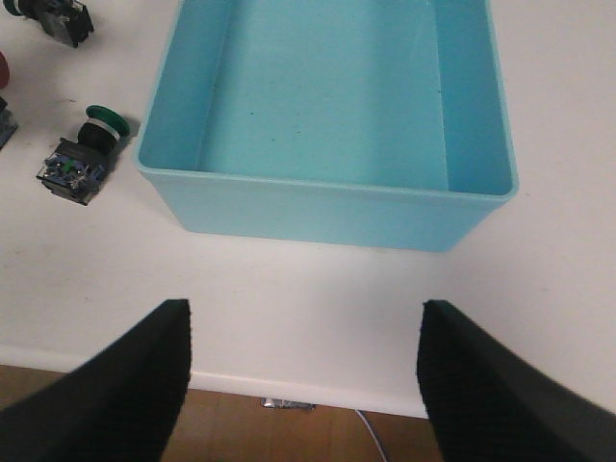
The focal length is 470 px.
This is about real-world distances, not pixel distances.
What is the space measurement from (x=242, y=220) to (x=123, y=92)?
0.640 ft

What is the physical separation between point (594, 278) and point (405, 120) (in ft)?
0.66

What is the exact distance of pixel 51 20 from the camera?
448mm

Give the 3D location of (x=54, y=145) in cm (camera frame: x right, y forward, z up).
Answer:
(-21.7, 41.5, 6.4)

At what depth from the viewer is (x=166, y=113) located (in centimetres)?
33.5

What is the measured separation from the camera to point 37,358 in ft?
1.10

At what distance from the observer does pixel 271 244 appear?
381 millimetres

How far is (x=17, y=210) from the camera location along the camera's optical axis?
1.263ft

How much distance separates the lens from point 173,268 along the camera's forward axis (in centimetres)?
36.8

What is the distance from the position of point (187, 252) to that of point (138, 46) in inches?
9.06

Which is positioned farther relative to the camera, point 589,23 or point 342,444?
point 342,444

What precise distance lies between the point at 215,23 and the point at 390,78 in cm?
17.1

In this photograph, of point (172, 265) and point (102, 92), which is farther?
point (102, 92)

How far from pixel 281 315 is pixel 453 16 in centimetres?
30.9

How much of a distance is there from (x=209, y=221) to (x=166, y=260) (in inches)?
1.95

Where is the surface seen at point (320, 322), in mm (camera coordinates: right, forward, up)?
(12, 353, -77)

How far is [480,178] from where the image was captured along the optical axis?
1.101 feet

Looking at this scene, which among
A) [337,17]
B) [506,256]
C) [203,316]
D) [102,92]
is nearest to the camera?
[203,316]

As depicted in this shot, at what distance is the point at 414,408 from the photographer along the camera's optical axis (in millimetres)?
330

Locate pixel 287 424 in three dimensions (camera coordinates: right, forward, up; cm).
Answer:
(-3.7, 100.7, -43.3)

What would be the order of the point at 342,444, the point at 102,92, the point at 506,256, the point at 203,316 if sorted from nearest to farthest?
1. the point at 203,316
2. the point at 506,256
3. the point at 102,92
4. the point at 342,444

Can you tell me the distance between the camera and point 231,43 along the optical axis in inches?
18.53

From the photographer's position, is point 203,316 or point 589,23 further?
point 589,23
